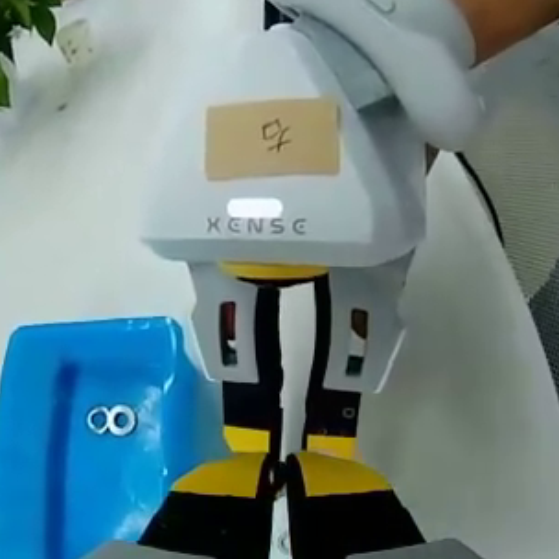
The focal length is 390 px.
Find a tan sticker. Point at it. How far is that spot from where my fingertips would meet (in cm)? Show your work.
Where the fingertips would meet: pixel (290, 459), depth ≈ 11.6 cm
Tan sticker: pixel (289, 136), depth ≈ 6.9 cm
Ahead = object depth - fingertip depth = 6.9 - 11.6 = -4.7 cm
Right of the fingertips ≈ -0.2 cm
Down from the fingertips ≈ -8.5 cm
Straight-line distance = √(ahead² + right² + down²) = √((-4.7)² + (-0.2)² + (-8.5)²) = 9.7 cm
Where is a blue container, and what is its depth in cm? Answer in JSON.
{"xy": [76, 486], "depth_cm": 19.8}
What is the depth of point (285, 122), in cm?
6.9
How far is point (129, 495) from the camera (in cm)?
19.6
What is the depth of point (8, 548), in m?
0.14
